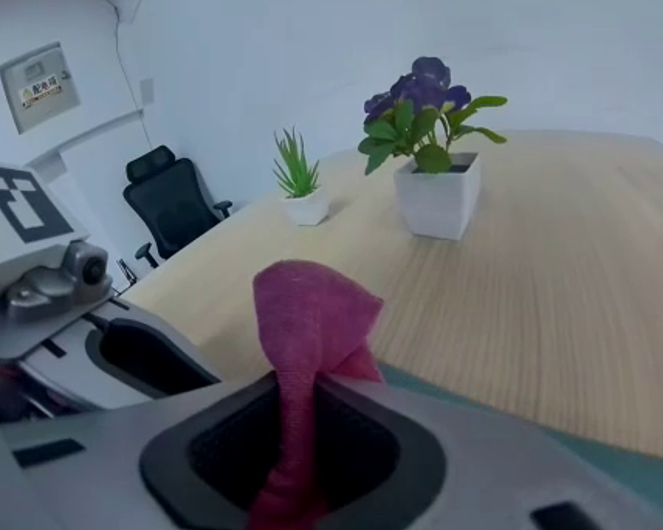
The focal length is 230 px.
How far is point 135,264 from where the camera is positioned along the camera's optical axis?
4.499ft

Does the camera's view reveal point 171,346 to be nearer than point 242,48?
Yes

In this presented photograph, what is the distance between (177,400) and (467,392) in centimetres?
13.5

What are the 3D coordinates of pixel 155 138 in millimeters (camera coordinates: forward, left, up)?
(1315, 1301, 966)

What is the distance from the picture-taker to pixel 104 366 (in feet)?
0.24

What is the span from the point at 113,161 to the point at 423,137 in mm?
1981

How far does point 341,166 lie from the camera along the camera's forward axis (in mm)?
586

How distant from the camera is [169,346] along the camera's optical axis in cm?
12.4

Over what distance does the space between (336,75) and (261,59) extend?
0.38 metres

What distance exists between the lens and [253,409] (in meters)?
0.07

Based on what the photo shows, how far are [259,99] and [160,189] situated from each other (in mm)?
976

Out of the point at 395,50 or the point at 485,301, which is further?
the point at 395,50

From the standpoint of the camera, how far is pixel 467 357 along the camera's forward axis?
12.6cm

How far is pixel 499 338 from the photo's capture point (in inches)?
5.05

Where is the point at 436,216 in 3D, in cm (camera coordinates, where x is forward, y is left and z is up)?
(20.6, -9.6, 4.4)

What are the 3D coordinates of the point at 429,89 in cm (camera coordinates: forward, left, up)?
(14.6, -7.8, 13.0)

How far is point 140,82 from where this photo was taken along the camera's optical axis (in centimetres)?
107.9

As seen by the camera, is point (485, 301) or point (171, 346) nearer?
point (171, 346)

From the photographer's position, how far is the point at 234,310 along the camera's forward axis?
0.711 feet

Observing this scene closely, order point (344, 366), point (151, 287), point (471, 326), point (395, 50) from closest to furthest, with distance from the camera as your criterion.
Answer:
point (344, 366) < point (471, 326) < point (151, 287) < point (395, 50)

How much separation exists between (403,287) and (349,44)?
84.6 cm

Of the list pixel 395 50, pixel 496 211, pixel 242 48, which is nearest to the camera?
pixel 496 211

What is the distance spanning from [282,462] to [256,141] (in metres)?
1.24
